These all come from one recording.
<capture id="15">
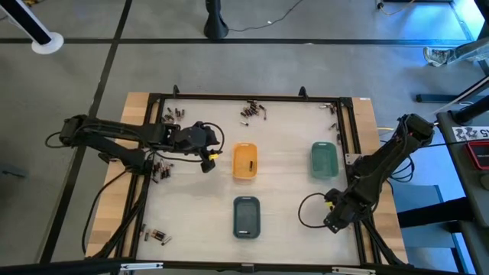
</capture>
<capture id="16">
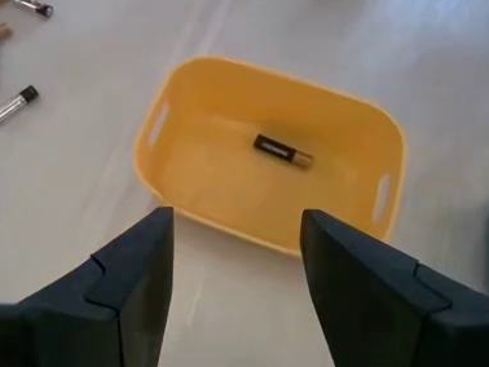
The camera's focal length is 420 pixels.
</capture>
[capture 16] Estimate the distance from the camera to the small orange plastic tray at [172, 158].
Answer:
30.8 centimetres.
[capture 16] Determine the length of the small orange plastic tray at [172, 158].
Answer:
15.7 centimetres.
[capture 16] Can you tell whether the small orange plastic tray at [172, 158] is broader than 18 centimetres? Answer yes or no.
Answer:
No.
